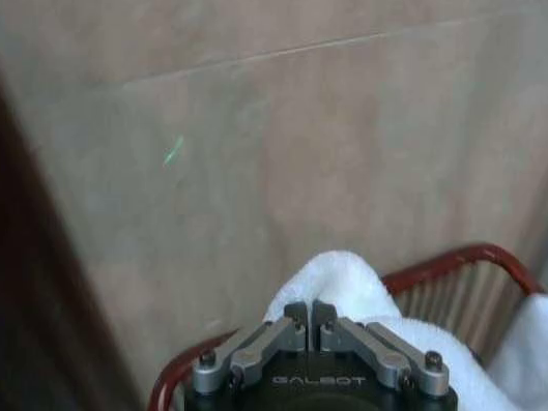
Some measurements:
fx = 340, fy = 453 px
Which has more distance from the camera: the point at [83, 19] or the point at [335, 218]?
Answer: the point at [335, 218]
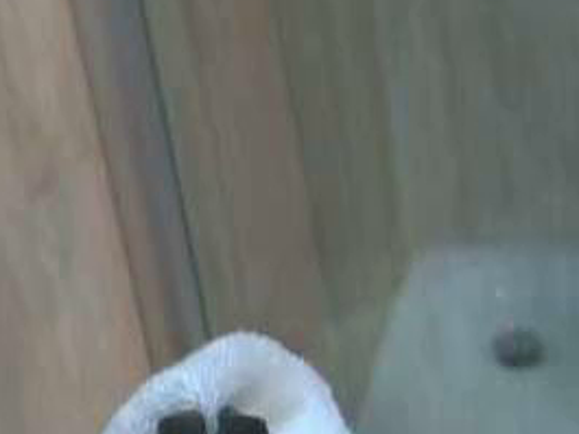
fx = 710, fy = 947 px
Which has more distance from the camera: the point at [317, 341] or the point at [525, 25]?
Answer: the point at [317, 341]
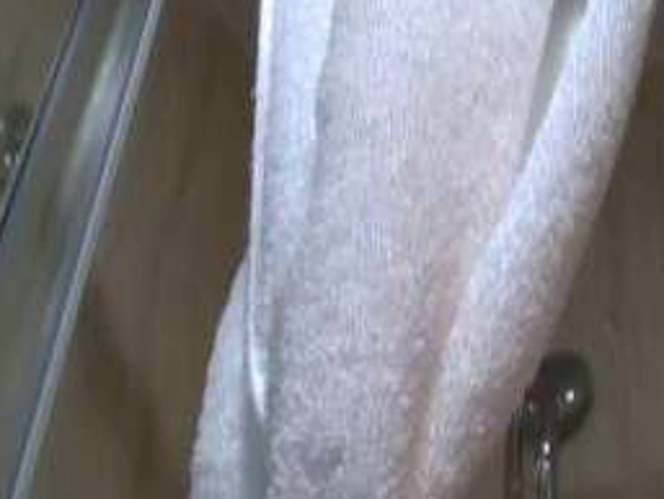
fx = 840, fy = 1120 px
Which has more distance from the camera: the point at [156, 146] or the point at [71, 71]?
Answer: the point at [156, 146]
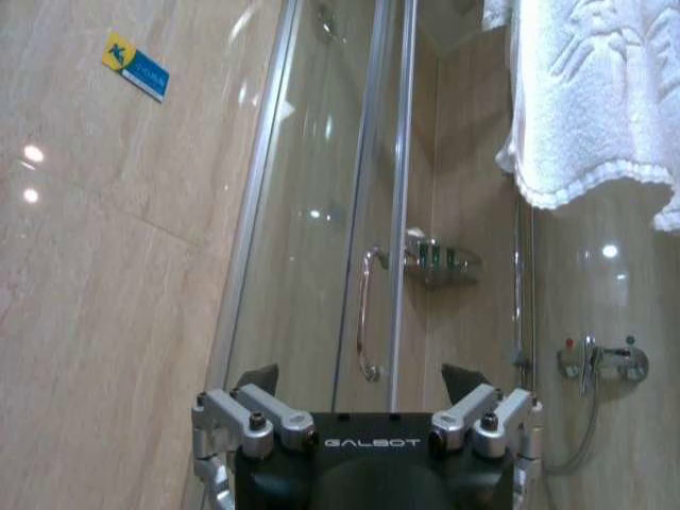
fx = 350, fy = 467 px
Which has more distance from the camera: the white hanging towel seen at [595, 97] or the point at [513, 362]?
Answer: the point at [513, 362]
